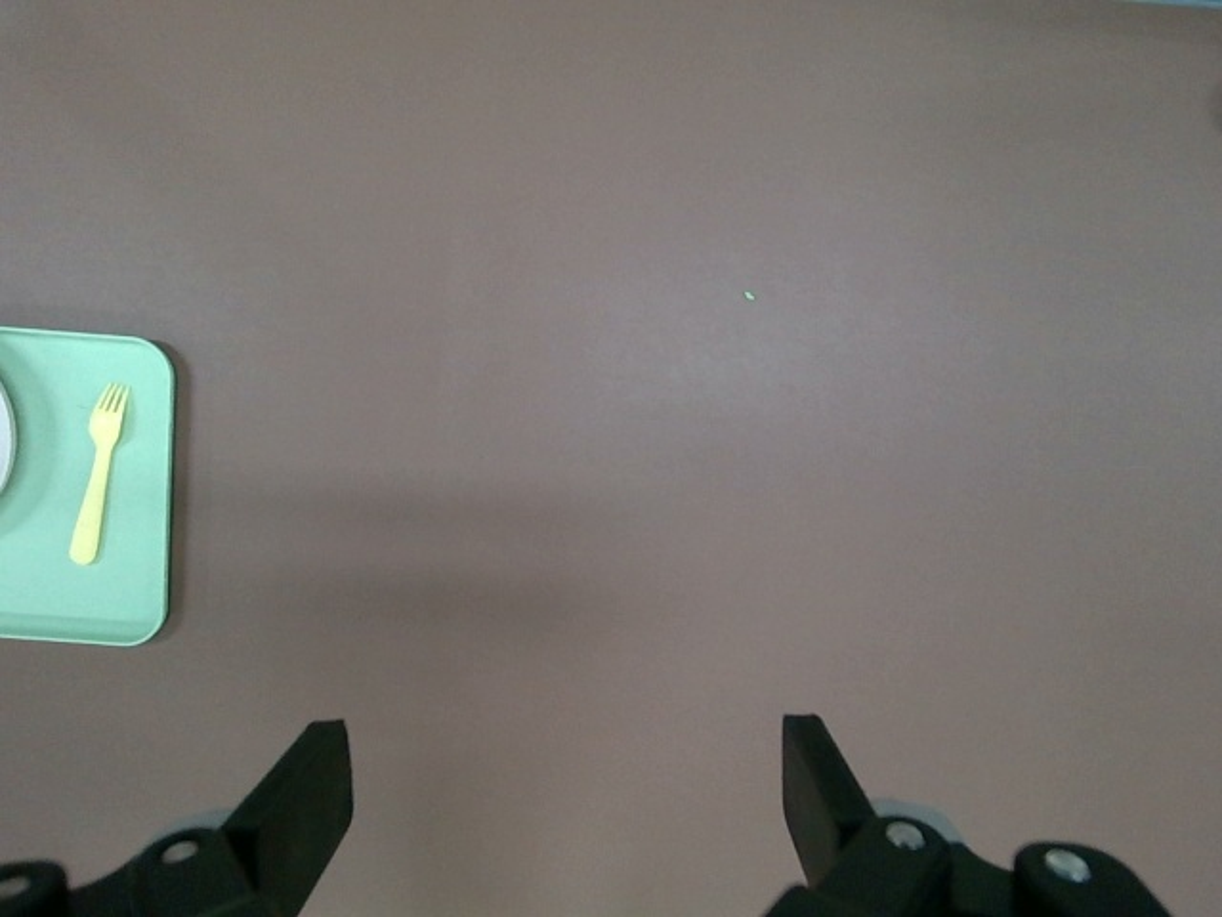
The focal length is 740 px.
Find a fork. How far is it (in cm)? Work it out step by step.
Pixel: (107, 411)
Edge pixels: (78, 562), (113, 385)
Apparent span = √((113 - 78)² + (562 - 385)²) = 180 px
Physical span ≈ 15.6 cm
Depth = focal length × physical span / apparent span = 740 × 15.6 / 180 = 64.1 cm
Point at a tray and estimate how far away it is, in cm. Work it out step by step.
Pixel: (111, 600)
Edge pixels: (86, 335), (86, 642)
Apparent span = 642 - 335 = 307 px
Physical span ≈ 26.6 cm
Depth = focal length × physical span / apparent span = 740 × 26.6 / 307 = 64.1 cm
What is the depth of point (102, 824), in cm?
65.9
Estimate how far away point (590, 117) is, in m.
0.60
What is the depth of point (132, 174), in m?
0.61
